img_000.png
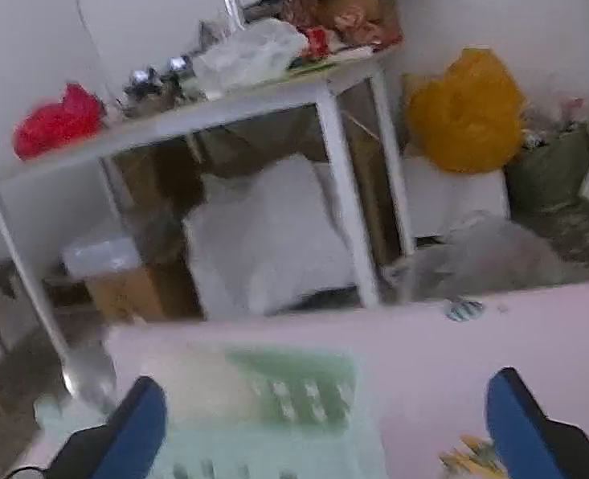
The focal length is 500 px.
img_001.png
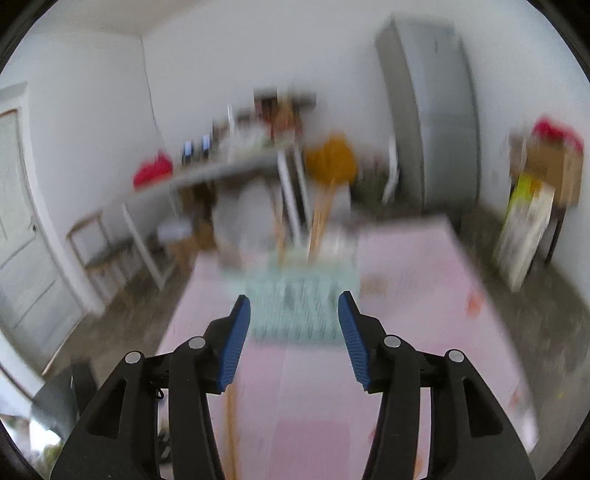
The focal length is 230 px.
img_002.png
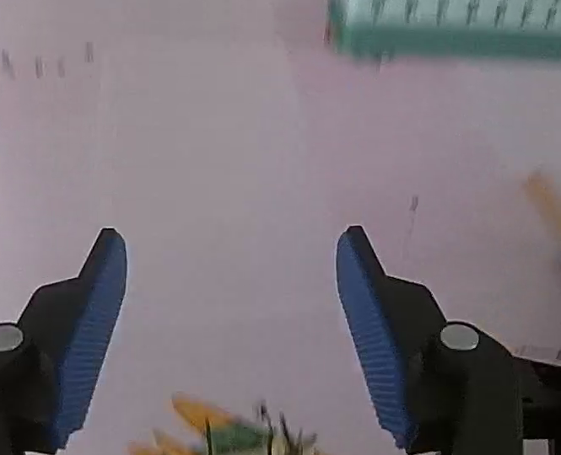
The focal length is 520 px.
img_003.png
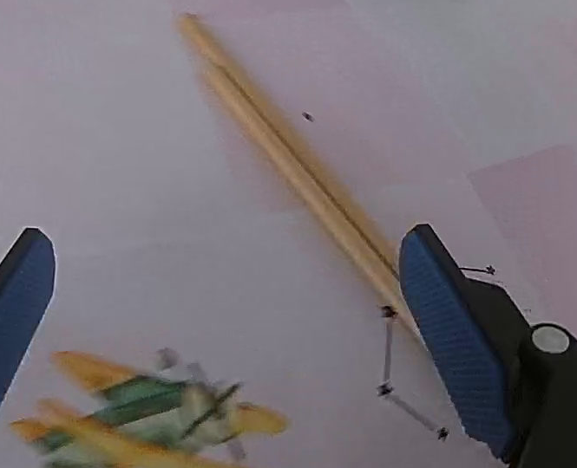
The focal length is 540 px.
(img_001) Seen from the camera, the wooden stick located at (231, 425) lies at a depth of 0.22 m.
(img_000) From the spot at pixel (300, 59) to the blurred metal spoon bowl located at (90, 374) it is 0.88 m.
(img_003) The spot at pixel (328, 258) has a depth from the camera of 0.18 m.
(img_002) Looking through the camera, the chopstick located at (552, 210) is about 0.23 m away.
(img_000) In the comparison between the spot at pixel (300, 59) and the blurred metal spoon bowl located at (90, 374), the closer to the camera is the blurred metal spoon bowl located at (90, 374).
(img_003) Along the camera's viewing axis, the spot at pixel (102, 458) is 0.13 m out.
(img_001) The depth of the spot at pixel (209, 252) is 1.51 m.
